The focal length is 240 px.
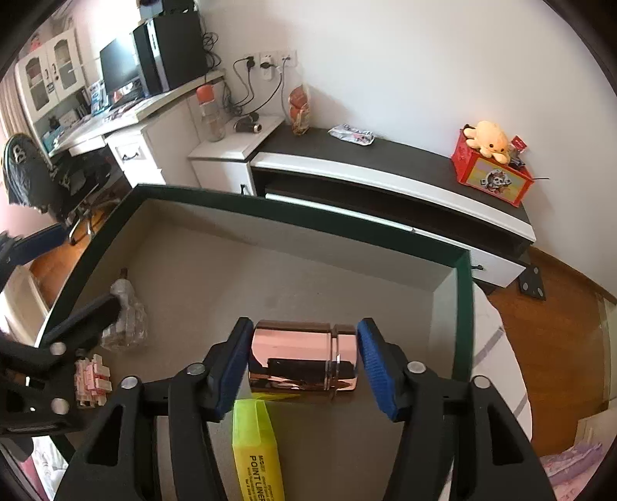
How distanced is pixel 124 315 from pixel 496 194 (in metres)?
1.112

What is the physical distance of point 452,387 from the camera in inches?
2.59

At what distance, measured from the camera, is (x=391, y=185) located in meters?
0.717

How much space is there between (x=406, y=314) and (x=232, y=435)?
146 mm

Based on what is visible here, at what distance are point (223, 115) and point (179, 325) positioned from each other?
1.075 metres

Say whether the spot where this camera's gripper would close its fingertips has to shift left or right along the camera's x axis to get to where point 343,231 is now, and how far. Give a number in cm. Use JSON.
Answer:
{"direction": "right", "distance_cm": 2.4}

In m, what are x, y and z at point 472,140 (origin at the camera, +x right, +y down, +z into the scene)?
(0.614, -0.451, 0.616)

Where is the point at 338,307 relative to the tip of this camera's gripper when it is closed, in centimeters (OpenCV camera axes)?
(2.3, -0.6, 3.7)

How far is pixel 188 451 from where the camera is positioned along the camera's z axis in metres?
0.040

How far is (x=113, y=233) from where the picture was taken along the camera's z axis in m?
0.163

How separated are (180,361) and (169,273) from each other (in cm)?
8.0

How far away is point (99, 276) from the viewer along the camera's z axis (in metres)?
0.153

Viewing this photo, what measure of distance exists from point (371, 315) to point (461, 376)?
0.080m

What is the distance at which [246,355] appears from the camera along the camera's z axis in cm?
9.7

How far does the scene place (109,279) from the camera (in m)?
0.164

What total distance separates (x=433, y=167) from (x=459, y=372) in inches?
36.91

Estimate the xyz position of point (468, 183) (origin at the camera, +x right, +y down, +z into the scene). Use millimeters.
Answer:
(643, -314, 730)

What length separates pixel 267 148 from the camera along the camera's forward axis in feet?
2.877

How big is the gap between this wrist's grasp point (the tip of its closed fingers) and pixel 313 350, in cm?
3.1

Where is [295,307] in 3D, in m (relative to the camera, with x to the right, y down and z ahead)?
(-0.006, 0.031, 0.167)

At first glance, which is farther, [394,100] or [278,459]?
[394,100]

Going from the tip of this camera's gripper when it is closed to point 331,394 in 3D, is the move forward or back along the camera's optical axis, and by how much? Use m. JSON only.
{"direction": "back", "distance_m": 0.031}

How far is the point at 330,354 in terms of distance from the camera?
0.098 meters

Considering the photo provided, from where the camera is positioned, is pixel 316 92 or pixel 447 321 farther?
pixel 316 92

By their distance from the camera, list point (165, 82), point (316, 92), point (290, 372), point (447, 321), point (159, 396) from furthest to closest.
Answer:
point (316, 92), point (165, 82), point (447, 321), point (290, 372), point (159, 396)

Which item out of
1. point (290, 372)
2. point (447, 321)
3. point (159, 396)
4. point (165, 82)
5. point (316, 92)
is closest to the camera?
point (159, 396)
